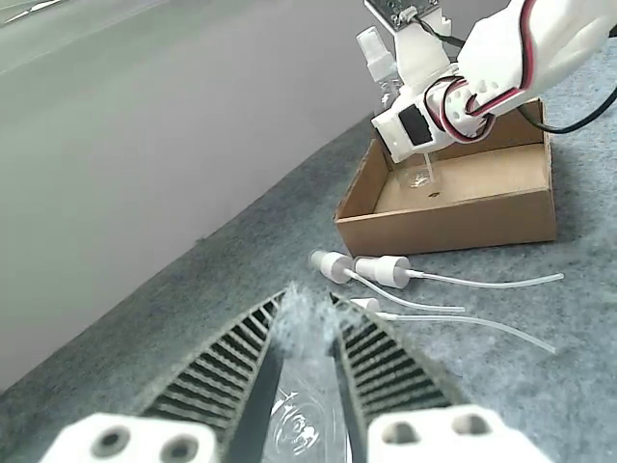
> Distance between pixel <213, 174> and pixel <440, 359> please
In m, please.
~0.360 meters
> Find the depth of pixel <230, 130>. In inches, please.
20.9 inches, roughly.
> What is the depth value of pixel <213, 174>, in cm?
About 52.6 centimeters.
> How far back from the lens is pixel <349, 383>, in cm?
It's roughly 9.5 centimeters from the lens.
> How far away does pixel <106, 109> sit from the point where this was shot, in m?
Estimated at 0.442 meters.
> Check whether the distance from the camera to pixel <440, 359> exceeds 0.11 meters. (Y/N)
Y
